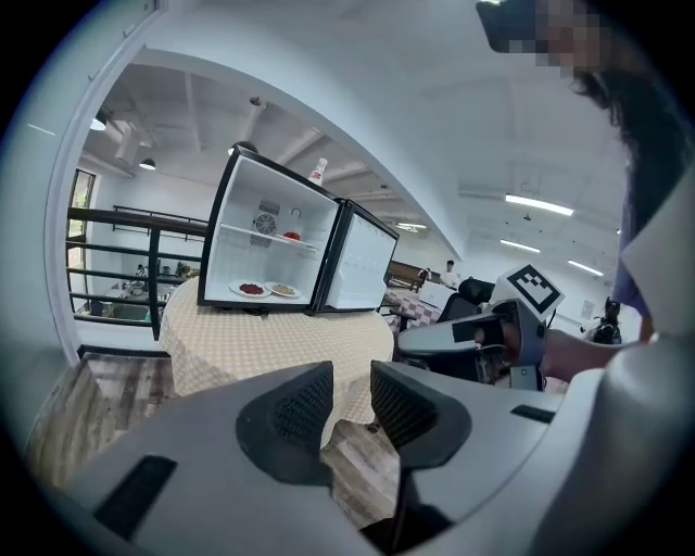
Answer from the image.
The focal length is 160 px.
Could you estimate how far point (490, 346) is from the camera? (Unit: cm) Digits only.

12.3

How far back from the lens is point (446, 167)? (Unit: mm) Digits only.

2668

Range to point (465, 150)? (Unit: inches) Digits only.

86.2

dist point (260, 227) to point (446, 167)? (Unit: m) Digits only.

3.756

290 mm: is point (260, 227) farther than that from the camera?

yes

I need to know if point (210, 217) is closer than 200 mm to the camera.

no

